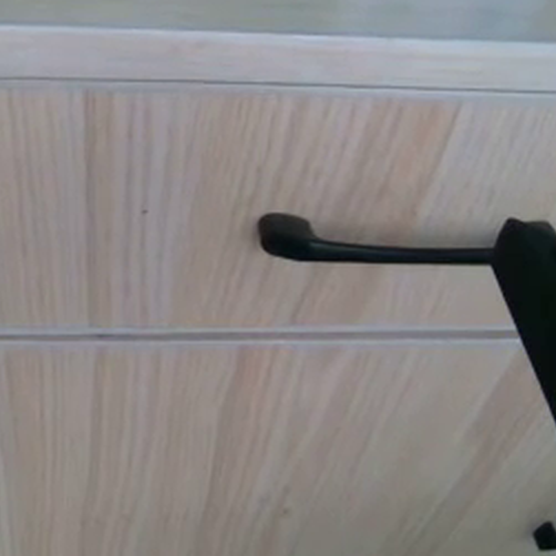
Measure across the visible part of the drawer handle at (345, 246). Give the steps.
Actual size ≈ 8.1 cm
Opposite edges: (258, 231), (452, 265)
Size in pixels = √((452 − 258)² + (265 − 231)²) = 197 px
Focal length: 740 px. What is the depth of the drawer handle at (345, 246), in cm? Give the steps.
Distance = focal length × actual size ÷ size in pixels = 740 × 8.1 ÷ 197 = 30.4 cm
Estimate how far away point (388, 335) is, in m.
0.345
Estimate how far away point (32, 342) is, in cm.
33.0
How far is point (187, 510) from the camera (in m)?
0.446
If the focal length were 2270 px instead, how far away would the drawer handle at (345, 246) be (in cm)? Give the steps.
Distance = focal length × actual size ÷ size in pixels = 2270 × 8.1 ÷ 197 = 93.3 cm
